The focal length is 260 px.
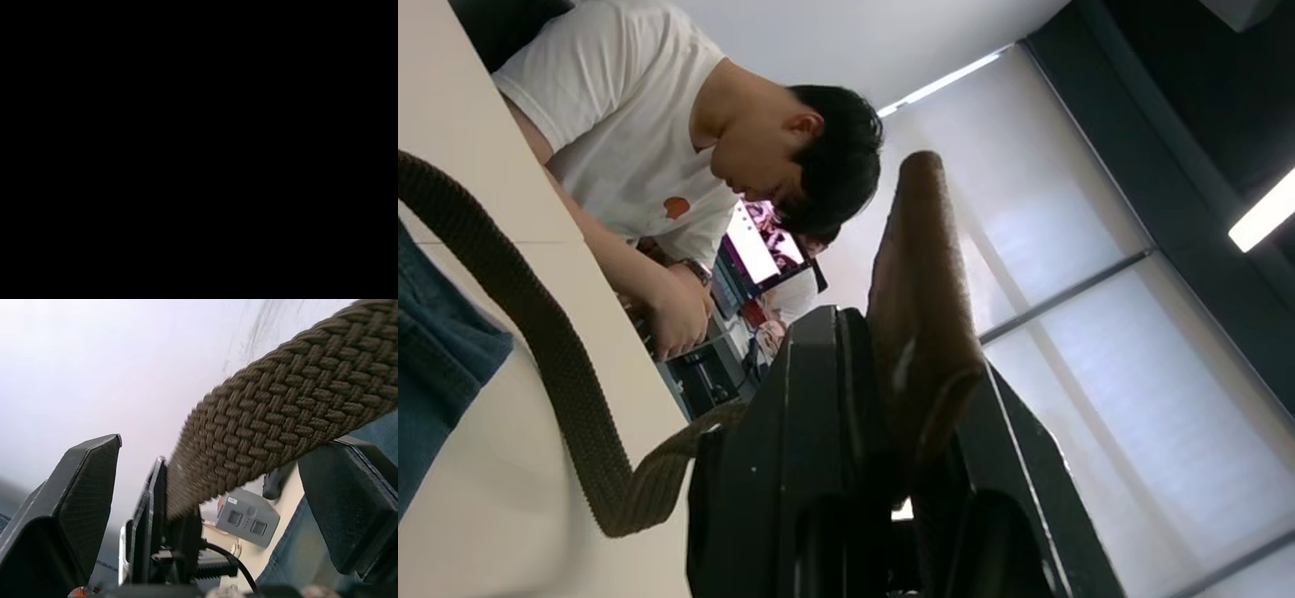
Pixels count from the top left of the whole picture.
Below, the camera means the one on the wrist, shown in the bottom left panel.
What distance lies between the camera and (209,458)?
3.17 inches

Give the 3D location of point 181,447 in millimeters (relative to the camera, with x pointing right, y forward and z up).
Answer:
(-7, 98, 0)

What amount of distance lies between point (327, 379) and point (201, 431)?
37 millimetres

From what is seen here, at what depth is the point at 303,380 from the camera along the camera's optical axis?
0.063m

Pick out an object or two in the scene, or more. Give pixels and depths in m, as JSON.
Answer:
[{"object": "brown braided belt", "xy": [280, 418], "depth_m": 0.065}]

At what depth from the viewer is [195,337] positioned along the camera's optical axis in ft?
2.116

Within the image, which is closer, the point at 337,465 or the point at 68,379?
the point at 337,465

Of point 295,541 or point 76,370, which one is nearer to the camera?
point 295,541

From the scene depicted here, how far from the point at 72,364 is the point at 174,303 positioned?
0.354 meters

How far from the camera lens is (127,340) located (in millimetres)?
687

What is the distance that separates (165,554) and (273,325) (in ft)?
1.958

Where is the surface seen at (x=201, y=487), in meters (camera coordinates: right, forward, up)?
(0.001, 0.089, -0.013)

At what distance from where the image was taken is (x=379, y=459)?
68mm

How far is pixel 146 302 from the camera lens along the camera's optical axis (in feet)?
2.075

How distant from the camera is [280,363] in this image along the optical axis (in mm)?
64

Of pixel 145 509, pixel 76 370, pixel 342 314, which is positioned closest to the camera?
pixel 342 314

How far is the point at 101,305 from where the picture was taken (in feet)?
2.172

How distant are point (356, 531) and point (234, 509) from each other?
21.38 inches
